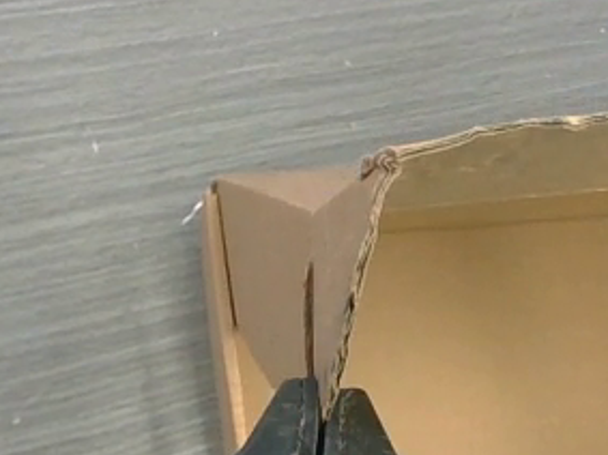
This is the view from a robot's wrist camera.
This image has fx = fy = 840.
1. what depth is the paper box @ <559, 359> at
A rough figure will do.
41 cm.
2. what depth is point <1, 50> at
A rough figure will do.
41 cm.
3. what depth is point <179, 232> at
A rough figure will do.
40 cm.
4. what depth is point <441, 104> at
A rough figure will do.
45 cm.
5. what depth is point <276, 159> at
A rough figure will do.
42 cm.
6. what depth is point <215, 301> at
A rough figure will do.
35 cm.
